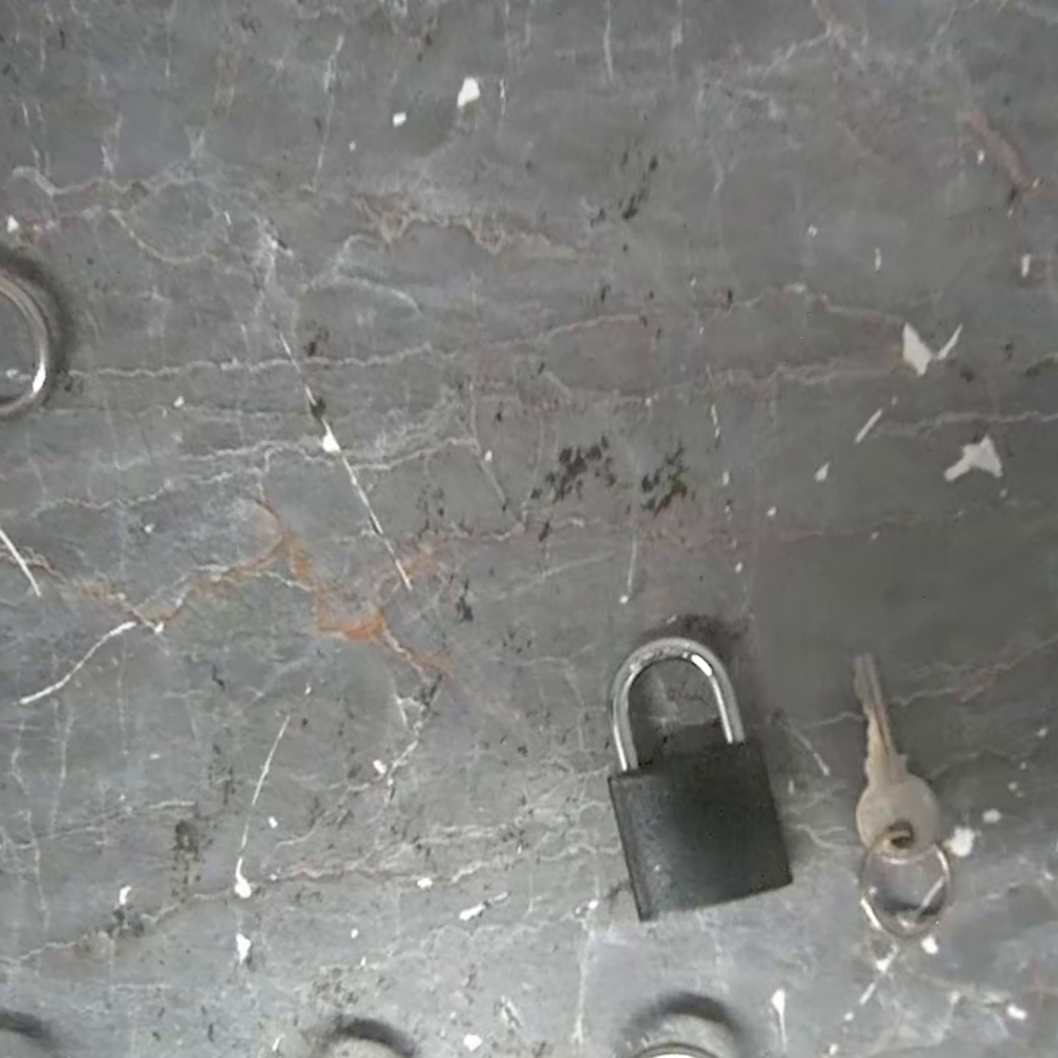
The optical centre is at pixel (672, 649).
- how far is the small black padlock from the camera along each axis (x right, y forward, z up)? give three numbers in centimeters.
= (1.4, 18.1, -2.8)
